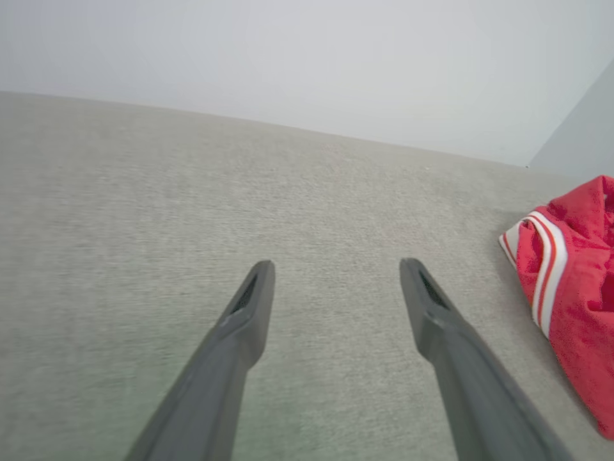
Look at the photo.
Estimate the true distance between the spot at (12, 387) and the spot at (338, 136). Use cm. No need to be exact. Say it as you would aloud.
Thirty-one centimetres.
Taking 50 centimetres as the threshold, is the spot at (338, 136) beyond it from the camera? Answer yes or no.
No.
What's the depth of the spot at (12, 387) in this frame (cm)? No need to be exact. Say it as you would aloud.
Fourteen centimetres.
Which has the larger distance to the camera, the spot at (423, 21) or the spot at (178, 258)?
The spot at (423, 21).
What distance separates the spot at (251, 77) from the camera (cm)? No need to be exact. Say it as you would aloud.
Forty-three centimetres.
